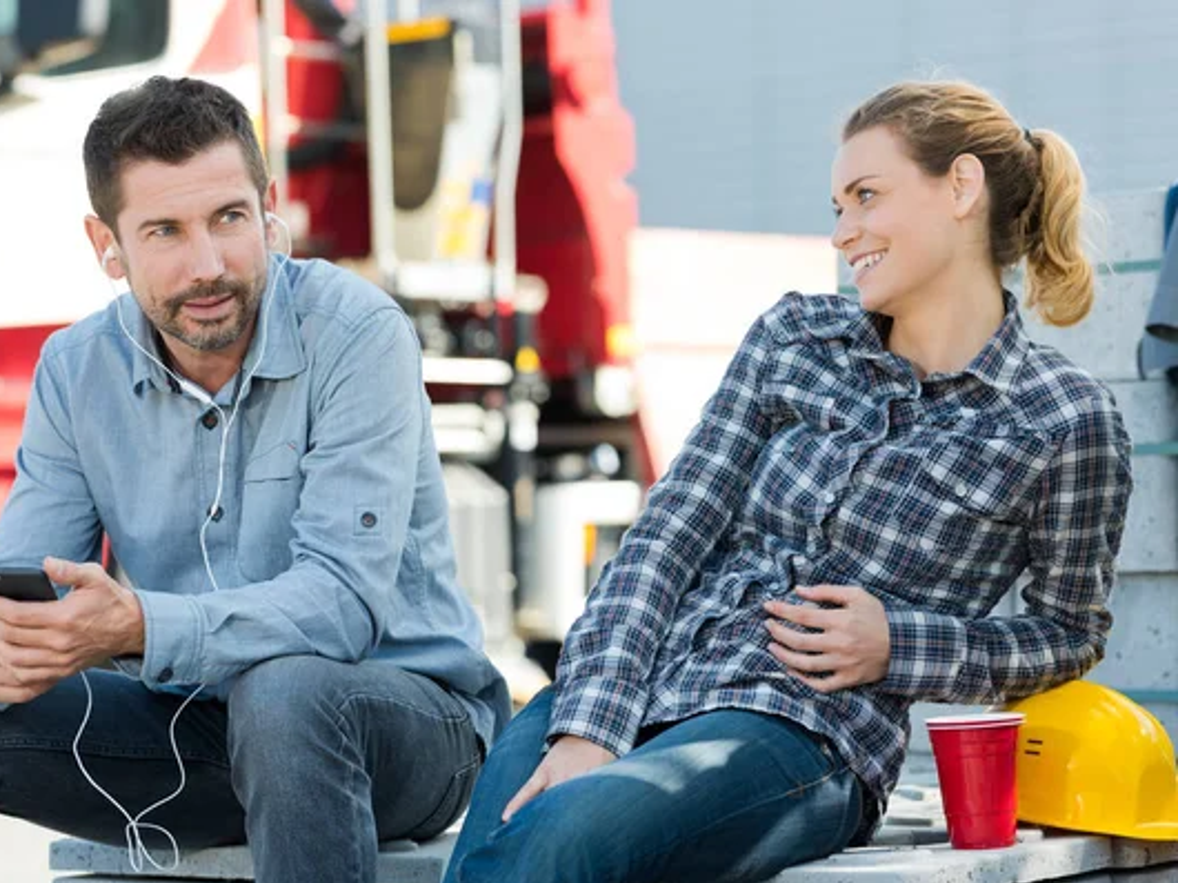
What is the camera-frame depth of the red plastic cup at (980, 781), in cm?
576.2
